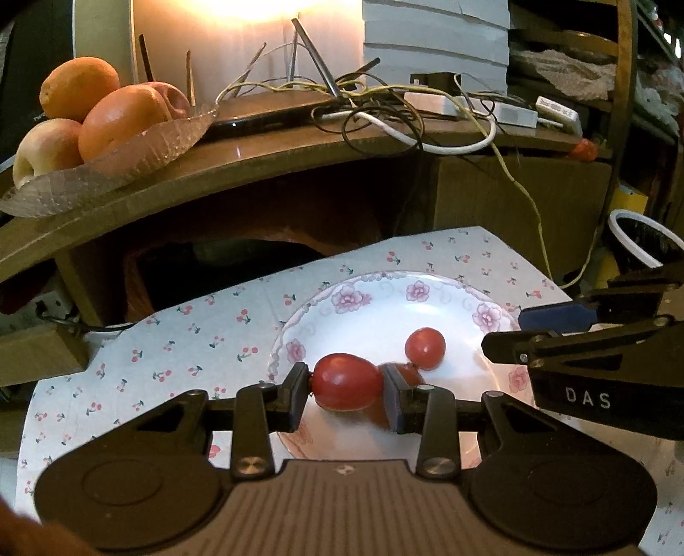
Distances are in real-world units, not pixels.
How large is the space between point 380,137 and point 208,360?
0.256 metres

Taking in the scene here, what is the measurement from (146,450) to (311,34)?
0.691 m

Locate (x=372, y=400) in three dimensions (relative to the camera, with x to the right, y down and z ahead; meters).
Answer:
(0.014, 0.050, 0.147)

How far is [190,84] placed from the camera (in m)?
0.406

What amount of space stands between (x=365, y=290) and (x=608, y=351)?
0.198m

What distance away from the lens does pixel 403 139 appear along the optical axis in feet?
0.905

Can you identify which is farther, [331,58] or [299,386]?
[331,58]

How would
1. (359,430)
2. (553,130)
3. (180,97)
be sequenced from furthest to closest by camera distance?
(553,130) → (180,97) → (359,430)

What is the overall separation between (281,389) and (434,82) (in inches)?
21.41

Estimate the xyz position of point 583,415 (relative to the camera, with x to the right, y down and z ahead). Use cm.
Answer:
(8.4, 4.2, 8.2)

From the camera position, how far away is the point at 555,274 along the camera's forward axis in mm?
496

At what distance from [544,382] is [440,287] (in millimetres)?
161

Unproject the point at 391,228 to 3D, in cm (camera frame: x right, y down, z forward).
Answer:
(6.6, -9.6, 43.8)

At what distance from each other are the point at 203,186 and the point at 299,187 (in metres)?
0.176

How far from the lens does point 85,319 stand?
0.262 m

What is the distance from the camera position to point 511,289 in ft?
0.962

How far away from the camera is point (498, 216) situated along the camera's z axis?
0.391 meters

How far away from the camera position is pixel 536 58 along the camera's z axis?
0.503m

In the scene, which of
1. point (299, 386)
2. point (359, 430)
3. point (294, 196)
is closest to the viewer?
point (299, 386)

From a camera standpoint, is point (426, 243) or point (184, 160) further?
point (426, 243)

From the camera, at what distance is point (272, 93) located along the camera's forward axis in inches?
16.14

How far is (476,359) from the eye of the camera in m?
0.226
